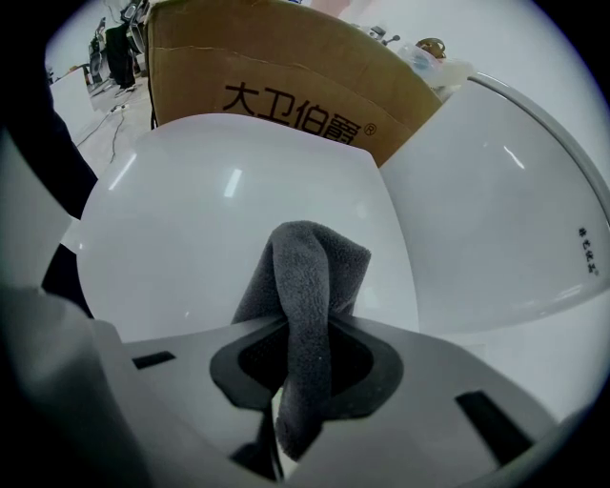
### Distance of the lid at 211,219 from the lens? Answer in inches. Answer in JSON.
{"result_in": 4.9}

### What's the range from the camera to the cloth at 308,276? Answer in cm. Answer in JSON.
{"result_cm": 9.6}

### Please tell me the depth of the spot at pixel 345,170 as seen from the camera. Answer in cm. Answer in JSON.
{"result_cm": 21.6}

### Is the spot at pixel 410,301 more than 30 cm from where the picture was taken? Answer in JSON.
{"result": false}

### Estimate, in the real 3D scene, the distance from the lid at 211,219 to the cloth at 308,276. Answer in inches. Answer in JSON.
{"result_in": 4.2}

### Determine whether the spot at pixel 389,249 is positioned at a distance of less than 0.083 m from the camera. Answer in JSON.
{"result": false}

